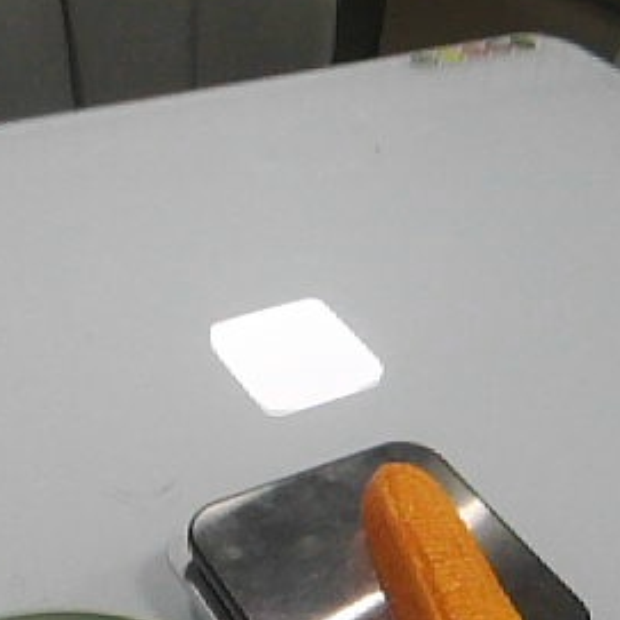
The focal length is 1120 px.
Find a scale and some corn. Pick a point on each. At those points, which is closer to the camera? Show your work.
Scale: pixel (271, 563), depth ≈ 47.3 cm
Corn: pixel (454, 616), depth ≈ 41.1 cm
Depths: 41.1 < 47.3
Closer to the camera: corn
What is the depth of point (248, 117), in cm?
85.7
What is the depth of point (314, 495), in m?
0.506
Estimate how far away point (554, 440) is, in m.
0.611
